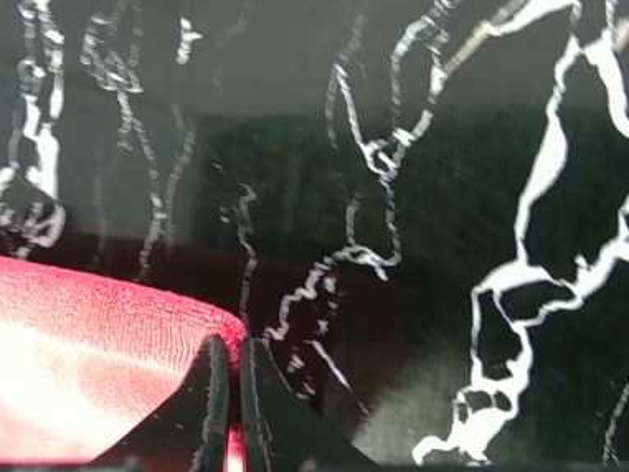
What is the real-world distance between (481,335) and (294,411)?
0.344 ft

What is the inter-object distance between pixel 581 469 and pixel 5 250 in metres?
0.285

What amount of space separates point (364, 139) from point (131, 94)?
0.098m

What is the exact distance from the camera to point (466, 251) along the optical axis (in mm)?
194

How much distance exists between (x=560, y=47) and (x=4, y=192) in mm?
227

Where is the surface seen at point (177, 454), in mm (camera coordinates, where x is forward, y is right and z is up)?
(84, -18, -29)

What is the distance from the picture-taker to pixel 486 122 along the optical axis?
19.3 cm

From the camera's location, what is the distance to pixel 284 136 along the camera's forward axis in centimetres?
22.0

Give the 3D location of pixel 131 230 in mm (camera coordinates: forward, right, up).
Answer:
(246, -71, 2)

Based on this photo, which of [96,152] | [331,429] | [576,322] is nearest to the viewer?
[331,429]

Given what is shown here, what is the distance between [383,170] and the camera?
205mm

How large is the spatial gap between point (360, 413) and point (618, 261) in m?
0.086

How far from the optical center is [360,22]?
209mm

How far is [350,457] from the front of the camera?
0.263ft

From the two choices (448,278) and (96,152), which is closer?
(448,278)

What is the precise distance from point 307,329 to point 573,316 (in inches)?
3.13

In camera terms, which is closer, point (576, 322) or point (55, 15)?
point (576, 322)

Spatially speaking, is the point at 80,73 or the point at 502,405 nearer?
the point at 502,405

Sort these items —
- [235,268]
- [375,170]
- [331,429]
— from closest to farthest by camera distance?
[331,429] → [375,170] → [235,268]

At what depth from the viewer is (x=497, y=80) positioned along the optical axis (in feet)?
0.629

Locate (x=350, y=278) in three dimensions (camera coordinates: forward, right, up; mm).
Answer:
(208, 11, -14)

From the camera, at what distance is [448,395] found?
19.5 centimetres

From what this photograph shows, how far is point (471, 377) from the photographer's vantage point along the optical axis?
0.192 m
